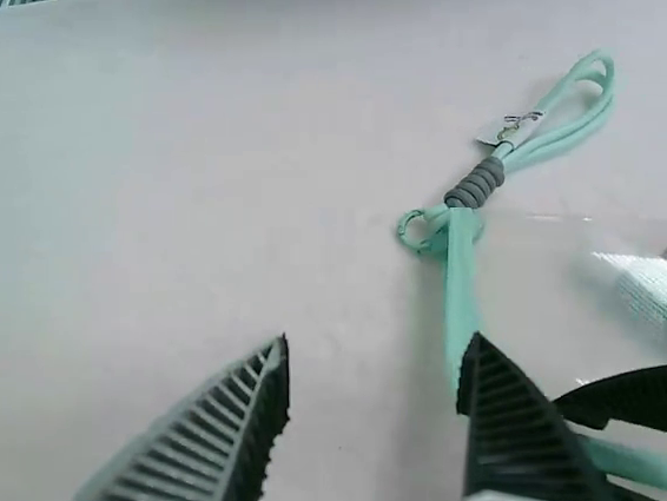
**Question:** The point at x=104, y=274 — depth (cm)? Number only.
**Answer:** 28.9

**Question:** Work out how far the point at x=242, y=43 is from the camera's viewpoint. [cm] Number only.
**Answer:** 35.5

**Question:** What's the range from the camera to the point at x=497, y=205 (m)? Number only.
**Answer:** 0.284

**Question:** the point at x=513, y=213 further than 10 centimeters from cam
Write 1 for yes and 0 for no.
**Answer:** 1

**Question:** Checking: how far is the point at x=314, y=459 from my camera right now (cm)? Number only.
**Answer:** 23.2

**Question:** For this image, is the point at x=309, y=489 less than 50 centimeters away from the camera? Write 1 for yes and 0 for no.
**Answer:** 1

